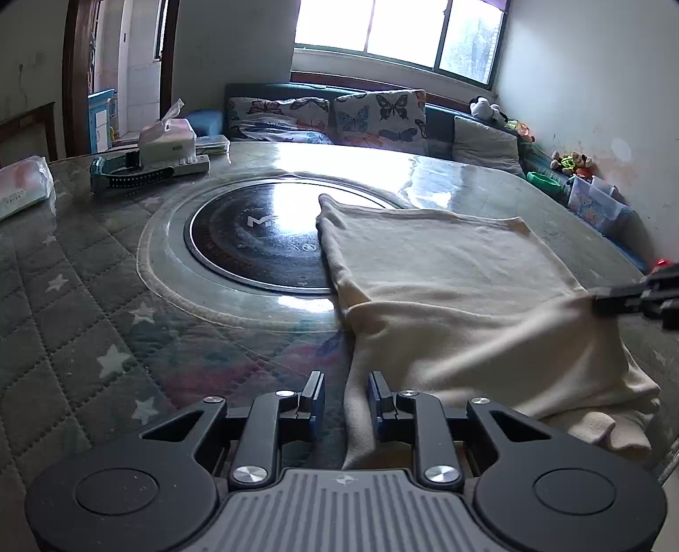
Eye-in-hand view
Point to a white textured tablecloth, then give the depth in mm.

I can't tell, because I don't see any white textured tablecloth.

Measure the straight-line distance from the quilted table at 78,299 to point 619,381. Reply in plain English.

Measured in 3D, the distance from the quilted table at 78,299 to point 619,381 is 409 mm.

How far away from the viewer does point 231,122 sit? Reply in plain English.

The photo places point 231,122 at a depth of 1658 mm.

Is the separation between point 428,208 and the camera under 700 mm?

yep

